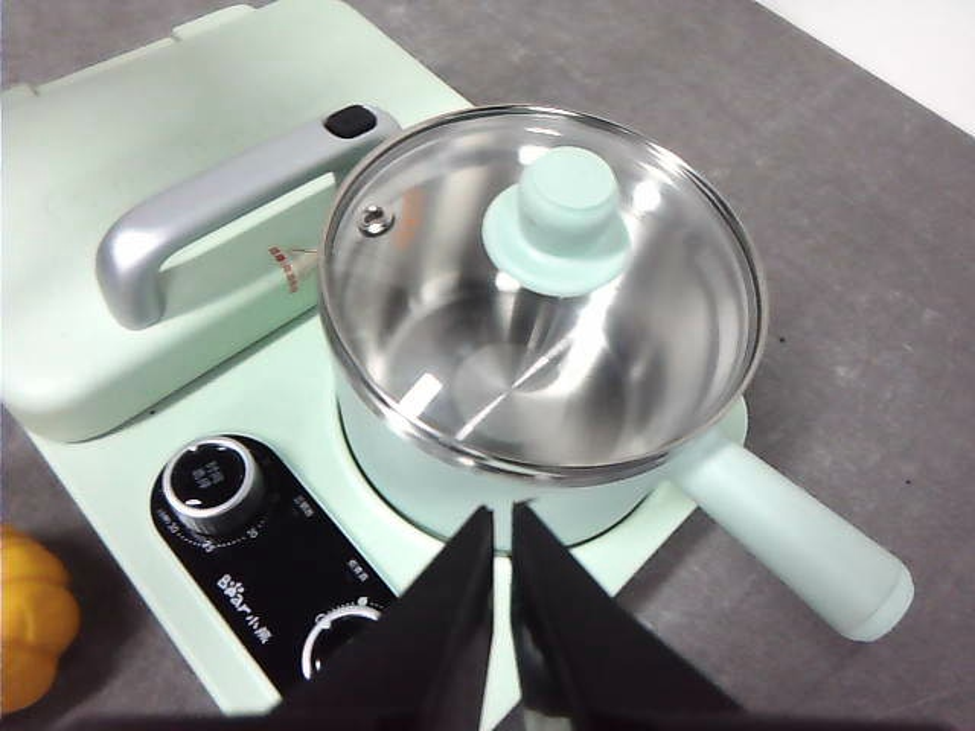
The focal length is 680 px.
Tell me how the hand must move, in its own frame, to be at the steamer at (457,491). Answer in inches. Move 0.6 in left, 2.0 in down and 3.7 in forward.
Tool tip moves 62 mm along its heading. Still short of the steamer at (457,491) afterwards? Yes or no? Yes.
